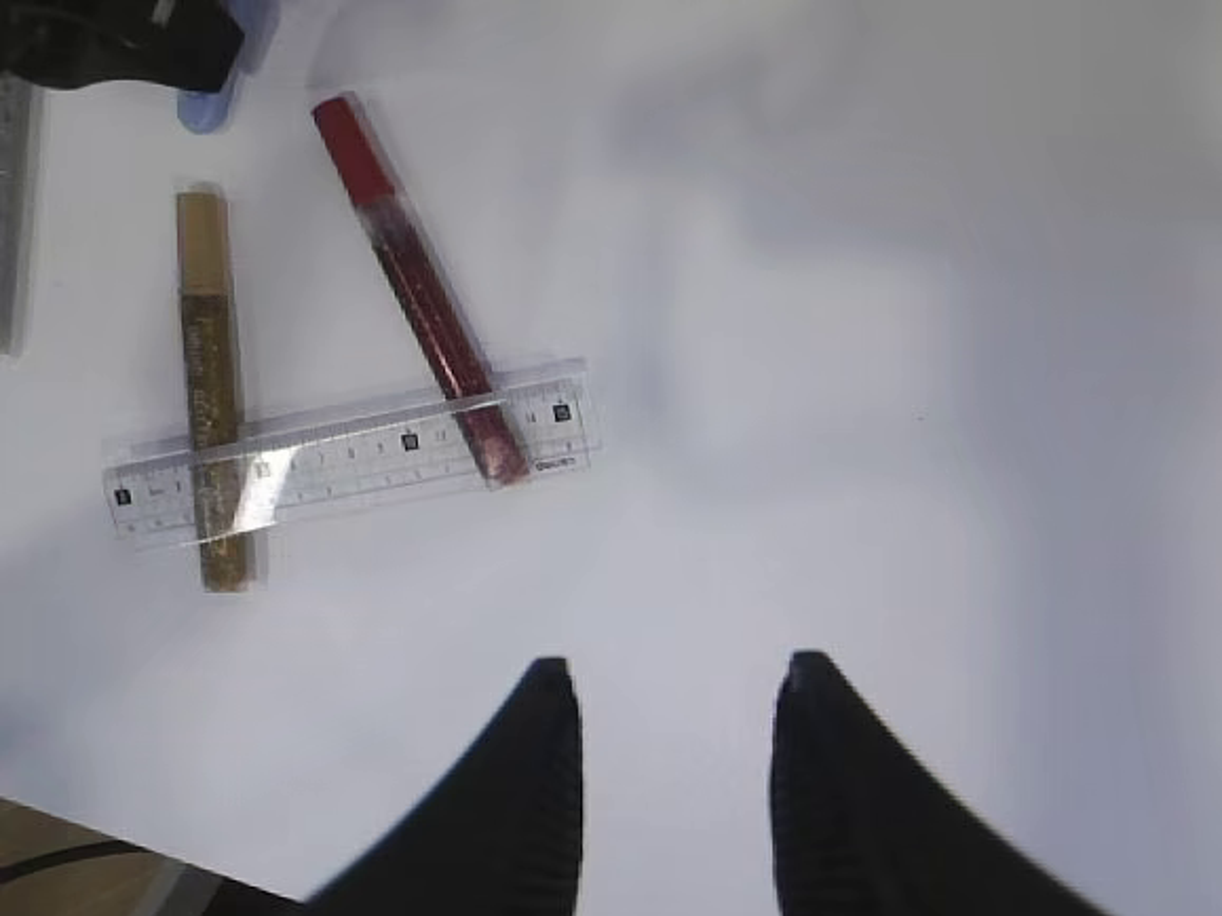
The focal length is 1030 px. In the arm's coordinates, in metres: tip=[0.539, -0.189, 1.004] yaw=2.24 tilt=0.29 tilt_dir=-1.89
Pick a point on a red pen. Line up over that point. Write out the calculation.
Red pen: at (414, 279)
Spot straight below the gripper: (762, 425)
Offset right in the picture ≈ -0.108 m
Offset up in the picture ≈ 0.045 m
Picture right, in the arm's axes = (cos(yaw), sin(yaw)) = (cos(2.24), sin(2.24)) = (-0.620, 0.784)
Picture up, in the arm's axes = (-sin(yaw), cos(yaw)) = (-0.784, -0.620)
Move = offset right × picture right + offset up × picture up = -0.108 × (-0.620, 0.784) + 0.045 × (-0.784, -0.620) = (0.032, -0.113) m
New position = tip + move = (0.539, -0.189) + (0.032, -0.113) = (0.571, -0.302) m
Distance to move = √(0.032² + (-0.113)²) = 0.117 m
Lined up to begin with (within 0.02 m)? 0.117 ≥ 0.02, so no
